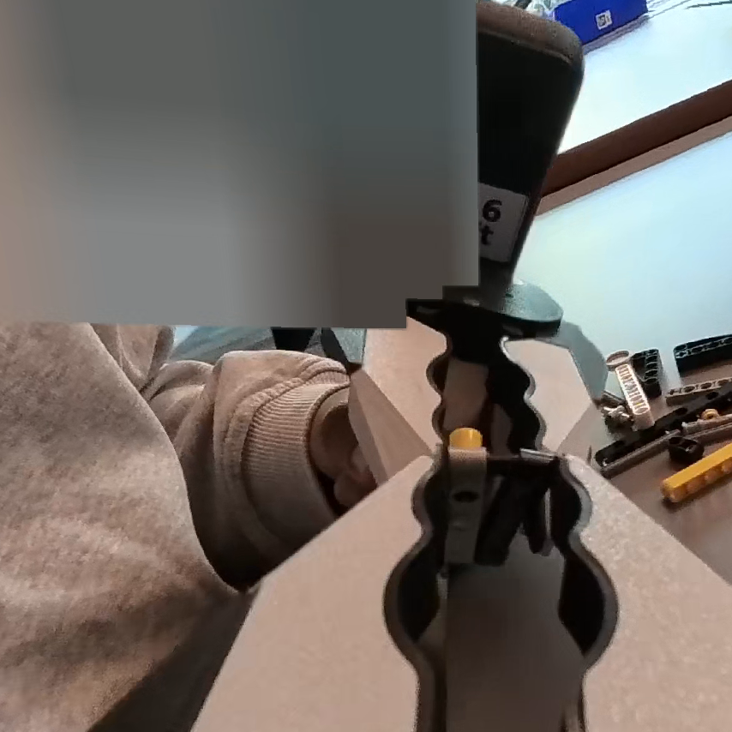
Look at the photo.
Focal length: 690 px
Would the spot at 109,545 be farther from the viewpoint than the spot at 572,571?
yep
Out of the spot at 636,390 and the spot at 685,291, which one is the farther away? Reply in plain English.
Between the spot at 636,390 and the spot at 685,291, the one lying at greater depth is the spot at 685,291.
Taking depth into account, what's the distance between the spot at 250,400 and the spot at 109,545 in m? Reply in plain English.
Straight-line distance, the spot at 250,400 to the spot at 109,545: 0.101 m.
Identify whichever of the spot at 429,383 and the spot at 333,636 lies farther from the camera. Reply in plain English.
Of the spot at 429,383 and the spot at 333,636, the one farther from the camera is the spot at 429,383.
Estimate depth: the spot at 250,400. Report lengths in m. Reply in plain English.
The scene depth at the spot at 250,400 is 0.343 m.
